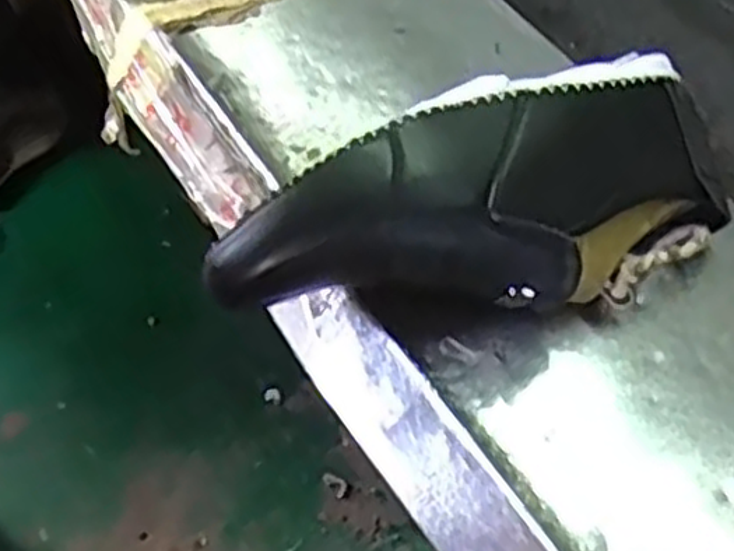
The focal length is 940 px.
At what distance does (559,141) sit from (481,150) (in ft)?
0.14

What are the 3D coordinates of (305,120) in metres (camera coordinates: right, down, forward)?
(-0.036, -0.091, 0.554)

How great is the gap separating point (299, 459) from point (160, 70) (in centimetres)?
71.1

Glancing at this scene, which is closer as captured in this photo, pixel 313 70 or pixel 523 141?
pixel 523 141

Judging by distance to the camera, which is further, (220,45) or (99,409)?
(99,409)

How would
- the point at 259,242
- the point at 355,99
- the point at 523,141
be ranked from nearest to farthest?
the point at 259,242 < the point at 523,141 < the point at 355,99

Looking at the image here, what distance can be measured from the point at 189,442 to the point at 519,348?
81.0 centimetres

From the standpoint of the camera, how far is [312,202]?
0.39 m

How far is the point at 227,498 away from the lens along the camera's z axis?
1.14 meters

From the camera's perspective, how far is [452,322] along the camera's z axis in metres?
0.46

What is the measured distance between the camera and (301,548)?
1107mm

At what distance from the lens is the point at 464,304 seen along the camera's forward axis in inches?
18.28

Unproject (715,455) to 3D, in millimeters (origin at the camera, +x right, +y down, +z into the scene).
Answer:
(155, 80, 422)

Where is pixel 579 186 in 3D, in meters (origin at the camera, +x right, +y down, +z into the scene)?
(0.098, -0.041, 0.437)

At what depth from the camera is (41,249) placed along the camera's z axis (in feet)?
4.47

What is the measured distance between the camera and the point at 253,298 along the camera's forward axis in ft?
1.29

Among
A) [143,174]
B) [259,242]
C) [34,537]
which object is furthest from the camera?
[143,174]

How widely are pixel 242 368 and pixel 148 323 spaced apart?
0.514ft

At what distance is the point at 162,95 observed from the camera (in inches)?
22.49

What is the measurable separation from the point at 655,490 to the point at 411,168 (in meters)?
0.17

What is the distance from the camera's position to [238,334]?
1.24 metres

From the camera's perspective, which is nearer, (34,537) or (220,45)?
(220,45)

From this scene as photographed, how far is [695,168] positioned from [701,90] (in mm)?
206
